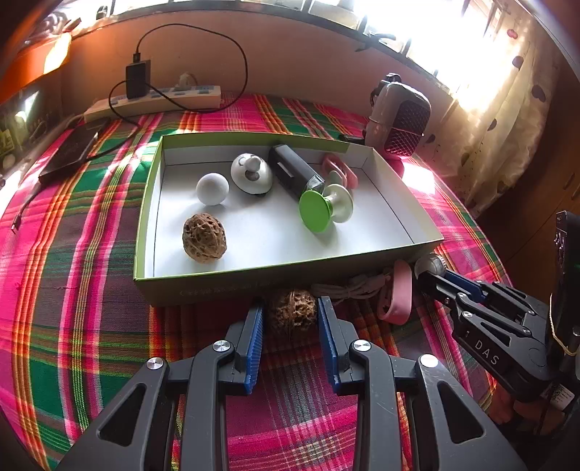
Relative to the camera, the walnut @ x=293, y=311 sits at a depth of 108mm.
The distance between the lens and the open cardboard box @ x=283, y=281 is 130mm.
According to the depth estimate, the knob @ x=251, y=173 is 178mm from the camera.
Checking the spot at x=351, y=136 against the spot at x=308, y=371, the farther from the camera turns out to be the spot at x=351, y=136.
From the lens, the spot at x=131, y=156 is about 187mm away.
